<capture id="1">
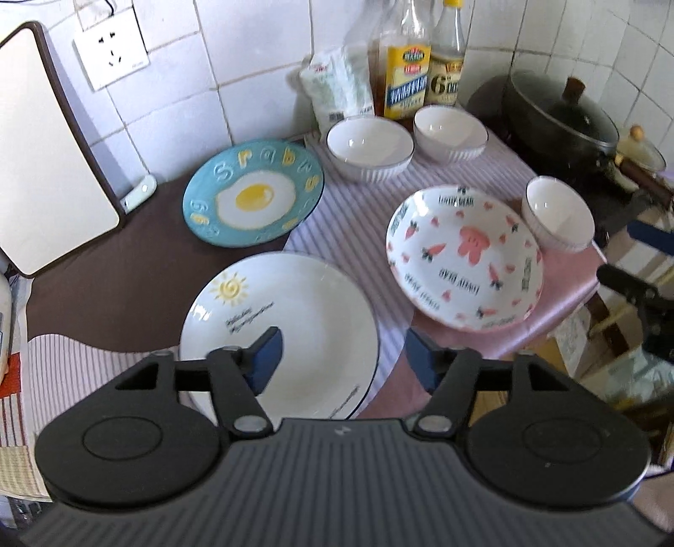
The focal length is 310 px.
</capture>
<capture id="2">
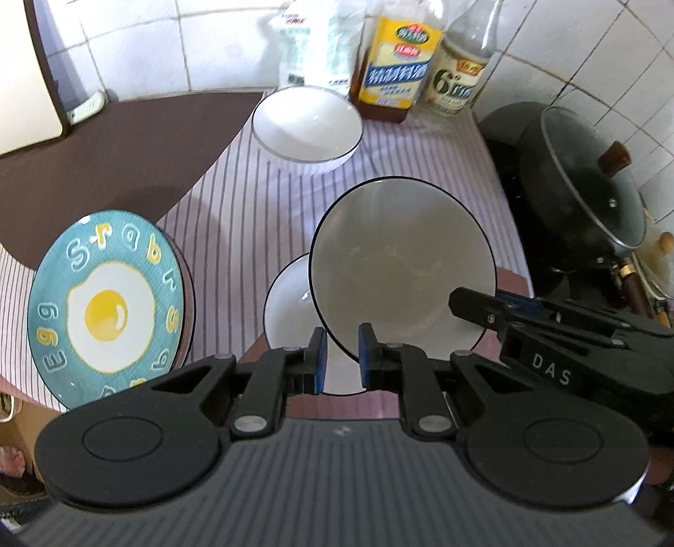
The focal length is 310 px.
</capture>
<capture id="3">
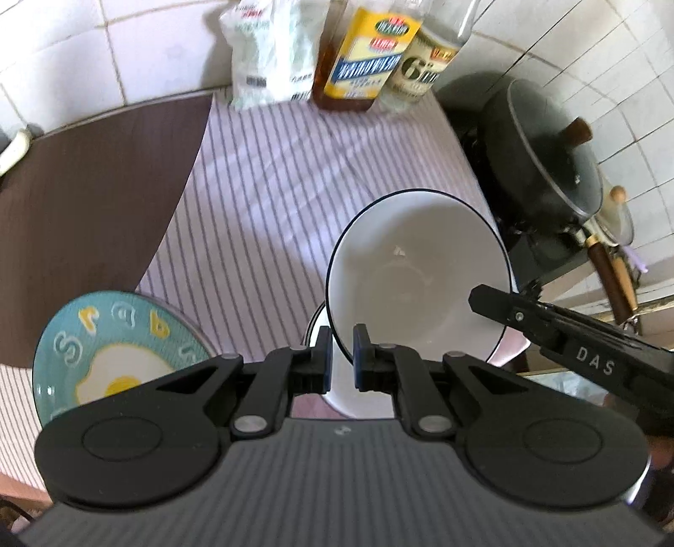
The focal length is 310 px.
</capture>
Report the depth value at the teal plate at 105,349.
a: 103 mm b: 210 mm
b
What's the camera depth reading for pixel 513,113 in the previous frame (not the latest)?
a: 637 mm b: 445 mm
b
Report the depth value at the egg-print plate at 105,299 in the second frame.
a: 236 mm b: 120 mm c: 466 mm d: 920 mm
a
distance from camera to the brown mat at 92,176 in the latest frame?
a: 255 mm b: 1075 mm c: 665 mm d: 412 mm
a
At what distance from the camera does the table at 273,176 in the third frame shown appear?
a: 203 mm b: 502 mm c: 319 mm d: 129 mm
c
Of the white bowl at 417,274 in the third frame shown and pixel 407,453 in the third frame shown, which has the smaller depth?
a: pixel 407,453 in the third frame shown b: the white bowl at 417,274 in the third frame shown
a
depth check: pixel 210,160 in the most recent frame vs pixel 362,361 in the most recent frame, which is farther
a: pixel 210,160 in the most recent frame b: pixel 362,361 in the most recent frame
a
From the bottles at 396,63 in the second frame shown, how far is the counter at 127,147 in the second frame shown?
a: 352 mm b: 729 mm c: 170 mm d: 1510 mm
a
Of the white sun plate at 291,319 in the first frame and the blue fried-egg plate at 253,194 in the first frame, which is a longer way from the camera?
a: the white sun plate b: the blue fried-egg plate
b
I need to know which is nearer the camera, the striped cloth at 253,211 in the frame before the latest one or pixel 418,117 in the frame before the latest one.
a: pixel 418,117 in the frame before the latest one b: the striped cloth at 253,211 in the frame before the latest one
b
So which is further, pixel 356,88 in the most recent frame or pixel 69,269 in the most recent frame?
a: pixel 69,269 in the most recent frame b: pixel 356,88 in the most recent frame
b
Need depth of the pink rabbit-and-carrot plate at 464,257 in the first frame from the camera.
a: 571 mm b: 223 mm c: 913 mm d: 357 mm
d
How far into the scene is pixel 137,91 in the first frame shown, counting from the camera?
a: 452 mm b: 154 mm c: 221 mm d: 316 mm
d
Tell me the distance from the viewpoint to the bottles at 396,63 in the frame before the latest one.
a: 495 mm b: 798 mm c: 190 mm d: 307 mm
d
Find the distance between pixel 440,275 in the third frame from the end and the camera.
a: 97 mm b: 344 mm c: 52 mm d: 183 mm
b
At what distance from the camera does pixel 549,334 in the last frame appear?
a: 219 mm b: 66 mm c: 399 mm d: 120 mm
d
